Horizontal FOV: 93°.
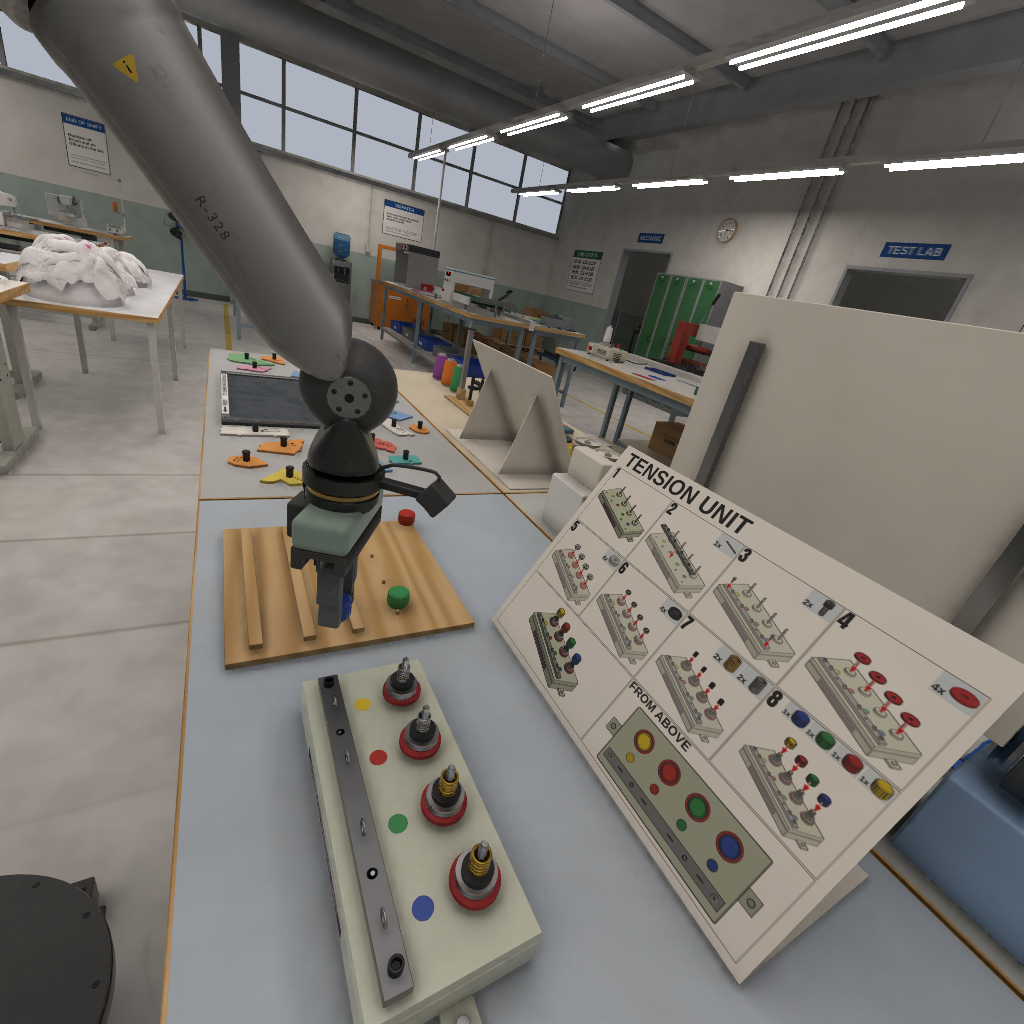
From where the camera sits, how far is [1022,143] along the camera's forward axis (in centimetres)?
331.9

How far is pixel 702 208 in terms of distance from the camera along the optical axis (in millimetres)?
6952

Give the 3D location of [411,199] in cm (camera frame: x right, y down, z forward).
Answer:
(-175.6, -546.0, 844.3)

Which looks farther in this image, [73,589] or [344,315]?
[73,589]

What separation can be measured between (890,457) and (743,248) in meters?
7.409

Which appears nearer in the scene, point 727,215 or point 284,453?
point 284,453

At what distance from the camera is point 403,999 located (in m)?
0.284

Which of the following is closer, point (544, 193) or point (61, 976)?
point (61, 976)

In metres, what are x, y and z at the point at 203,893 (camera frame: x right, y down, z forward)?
(-0.216, 0.267, 0.338)

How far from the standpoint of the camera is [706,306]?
252.97 inches

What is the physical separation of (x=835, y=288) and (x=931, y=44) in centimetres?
202.9

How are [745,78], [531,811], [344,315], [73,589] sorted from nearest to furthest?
1. [344,315]
2. [531,811]
3. [73,589]
4. [745,78]

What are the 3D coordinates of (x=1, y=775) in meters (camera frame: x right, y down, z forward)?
(-1.139, 0.588, 1.078)

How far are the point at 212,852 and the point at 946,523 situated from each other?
66.3 cm

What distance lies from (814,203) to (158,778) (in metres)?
7.504

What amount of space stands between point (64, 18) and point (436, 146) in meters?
8.361

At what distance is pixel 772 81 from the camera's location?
5.624 m

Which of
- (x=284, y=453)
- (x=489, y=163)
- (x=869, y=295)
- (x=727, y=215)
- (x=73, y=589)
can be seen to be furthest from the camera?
(x=489, y=163)

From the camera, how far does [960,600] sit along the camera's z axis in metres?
0.425

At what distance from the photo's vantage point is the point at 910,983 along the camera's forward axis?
1.241 ft

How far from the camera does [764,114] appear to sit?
585.9cm

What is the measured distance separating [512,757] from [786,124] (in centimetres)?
806.4

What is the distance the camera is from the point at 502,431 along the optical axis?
1.429 meters
